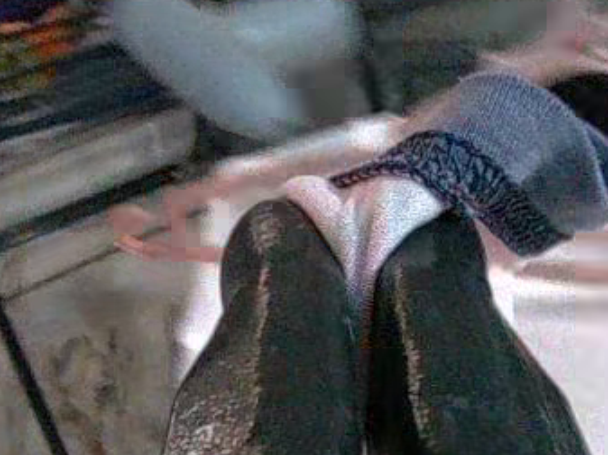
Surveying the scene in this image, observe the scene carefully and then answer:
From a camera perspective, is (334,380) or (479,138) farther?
(479,138)

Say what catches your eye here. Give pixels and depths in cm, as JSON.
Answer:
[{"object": "blue-grey hem", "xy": [504, 159], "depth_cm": 8.5}]

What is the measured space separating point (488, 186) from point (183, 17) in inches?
4.12

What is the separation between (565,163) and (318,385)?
0.044 meters

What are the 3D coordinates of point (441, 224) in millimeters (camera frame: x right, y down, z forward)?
(15, 0, 80)

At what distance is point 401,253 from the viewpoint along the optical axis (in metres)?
0.075

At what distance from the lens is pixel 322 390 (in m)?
0.062

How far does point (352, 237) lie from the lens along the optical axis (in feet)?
0.256

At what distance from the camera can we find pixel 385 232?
0.078m

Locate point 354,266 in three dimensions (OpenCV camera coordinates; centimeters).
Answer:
(0.5, 0.4, 7.6)

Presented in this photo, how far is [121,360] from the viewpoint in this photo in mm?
1160

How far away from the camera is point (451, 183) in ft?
0.271

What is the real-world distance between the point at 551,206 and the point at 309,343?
1.47 inches

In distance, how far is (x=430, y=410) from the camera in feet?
0.202

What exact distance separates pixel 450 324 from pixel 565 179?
3.0cm

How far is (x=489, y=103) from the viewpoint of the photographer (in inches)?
3.58
